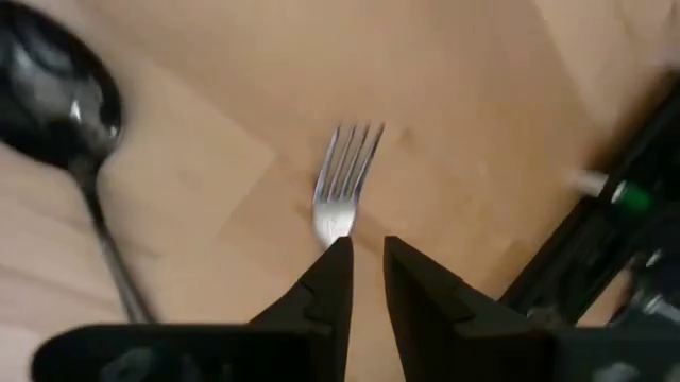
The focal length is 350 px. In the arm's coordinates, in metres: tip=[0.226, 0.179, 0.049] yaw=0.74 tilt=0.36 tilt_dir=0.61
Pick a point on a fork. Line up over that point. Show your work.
Fork: at (342, 186)
Spot straight below the gripper: (308, 173)
Error right in the picture ≈ 0.019 m
Error up in the picture ≈ -0.009 m
Picture right, in the arm's axes = (cos(yaw), sin(yaw)) = (cos(0.74), sin(0.74)) = (0.738, 0.674)
Picture up, in the arm's axes = (-sin(yaw), cos(yaw)) = (-0.674, 0.738)
Move = error right · picture right + error up · picture up = 0.019 · (0.738, 0.674) + (-0.009) · (-0.674, 0.738) = (0.020, 0.006) m
Target = tip + move = (0.226, 0.179) + (0.020, 0.006) = (0.246, 0.185) m
Length of the move = √(0.020² + 0.006²) = 0.021 m
Lined up before the move (within 0.02 m)? 0.021 ≥ 0.02, so no
